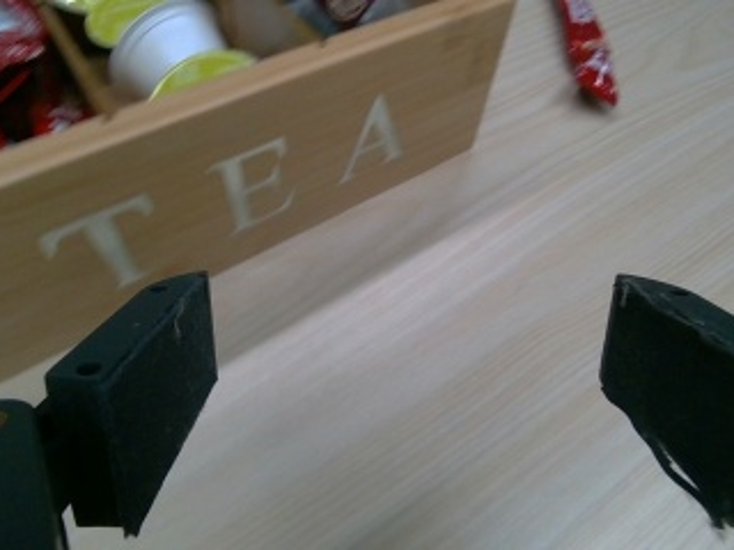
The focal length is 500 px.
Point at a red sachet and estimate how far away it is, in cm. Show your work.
Pixel: (588, 51)
Edges: (571, 56), (606, 48)
Apparent size = √((606 − 571)² + (56 − 48)²) = 36 px
Actual size ≈ 2.0 cm
Depth = focal length × actual size ÷ apparent size = 500 × 2.0 ÷ 36 = 27.8 cm
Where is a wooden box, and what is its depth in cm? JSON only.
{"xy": [150, 195], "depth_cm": 15.0}
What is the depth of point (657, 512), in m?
0.158
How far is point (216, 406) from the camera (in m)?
0.169
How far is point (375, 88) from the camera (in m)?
0.175
